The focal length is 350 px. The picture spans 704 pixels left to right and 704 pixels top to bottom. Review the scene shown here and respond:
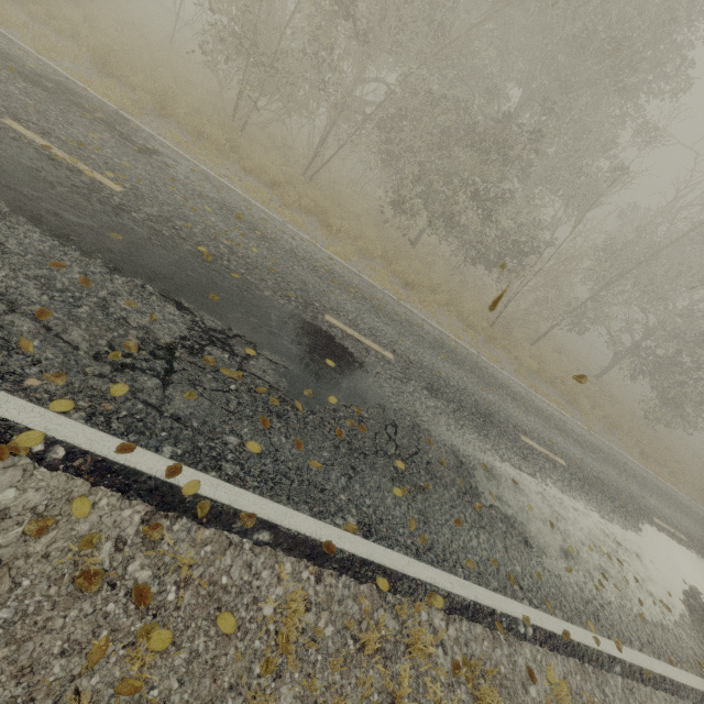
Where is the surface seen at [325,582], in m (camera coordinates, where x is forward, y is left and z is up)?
(3.04, 0.23, -1.99)

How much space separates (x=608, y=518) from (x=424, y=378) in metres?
4.93

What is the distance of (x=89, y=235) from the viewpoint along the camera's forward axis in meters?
4.03

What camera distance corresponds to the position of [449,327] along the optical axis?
11.6 m

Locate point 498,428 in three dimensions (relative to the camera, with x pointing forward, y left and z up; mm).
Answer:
(7160, -2987, -1555)

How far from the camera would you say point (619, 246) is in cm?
1958

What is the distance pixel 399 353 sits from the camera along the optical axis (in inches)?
271

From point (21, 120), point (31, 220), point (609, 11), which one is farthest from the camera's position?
point (609, 11)

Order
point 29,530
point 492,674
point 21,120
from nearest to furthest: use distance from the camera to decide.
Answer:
point 29,530, point 492,674, point 21,120

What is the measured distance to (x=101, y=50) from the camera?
9391 mm

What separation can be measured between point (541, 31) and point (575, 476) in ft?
49.4

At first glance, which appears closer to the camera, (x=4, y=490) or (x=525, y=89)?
(x=4, y=490)

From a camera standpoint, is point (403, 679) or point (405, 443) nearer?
point (403, 679)

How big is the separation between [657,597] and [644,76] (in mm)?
13701

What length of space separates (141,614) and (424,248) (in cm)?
1853

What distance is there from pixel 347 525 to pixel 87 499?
2140 millimetres

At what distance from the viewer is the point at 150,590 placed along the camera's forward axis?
7.57ft

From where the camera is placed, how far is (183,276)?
4.52 metres

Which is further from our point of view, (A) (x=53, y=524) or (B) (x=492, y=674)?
(B) (x=492, y=674)

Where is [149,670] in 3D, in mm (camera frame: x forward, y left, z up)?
(2082, 1200, -1884)

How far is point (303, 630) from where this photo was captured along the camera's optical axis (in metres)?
2.70

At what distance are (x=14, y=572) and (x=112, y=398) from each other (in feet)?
4.13

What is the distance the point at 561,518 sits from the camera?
605cm
